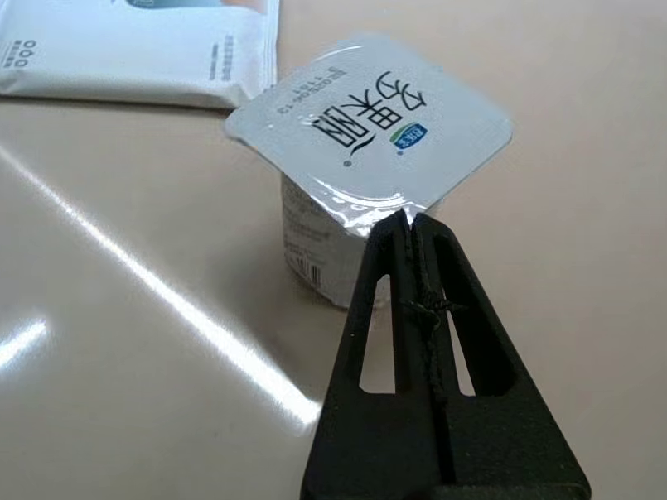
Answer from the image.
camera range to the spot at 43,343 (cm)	16.1
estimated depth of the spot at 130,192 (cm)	19.6
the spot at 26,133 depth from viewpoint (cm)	20.7
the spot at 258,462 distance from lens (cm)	14.7
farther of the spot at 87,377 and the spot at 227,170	spot at 227,170
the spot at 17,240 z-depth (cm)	18.0
